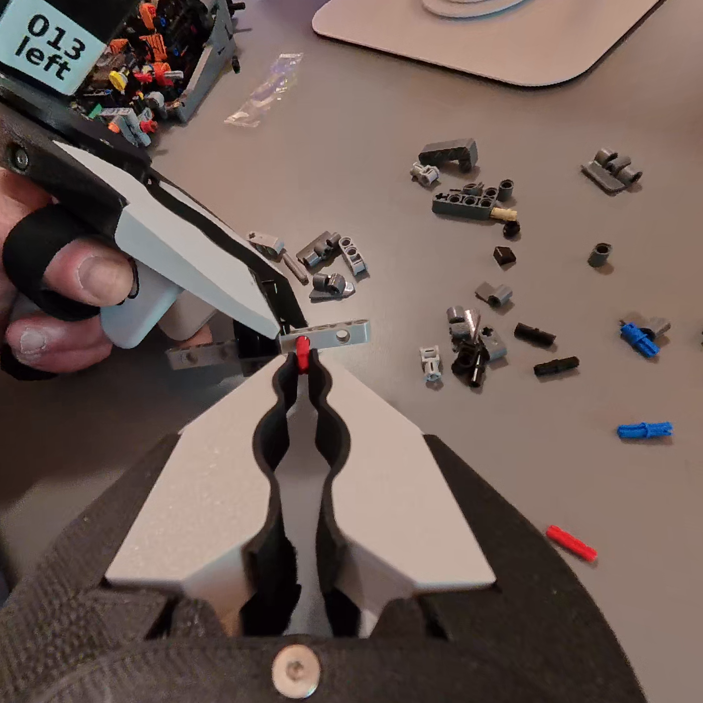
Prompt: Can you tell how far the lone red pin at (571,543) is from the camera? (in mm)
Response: 144

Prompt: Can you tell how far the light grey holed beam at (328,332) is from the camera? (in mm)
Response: 156

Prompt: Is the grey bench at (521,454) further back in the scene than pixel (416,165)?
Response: No

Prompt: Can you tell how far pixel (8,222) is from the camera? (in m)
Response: 0.138

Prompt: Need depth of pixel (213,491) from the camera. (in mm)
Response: 73

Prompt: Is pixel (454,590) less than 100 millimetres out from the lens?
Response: Yes

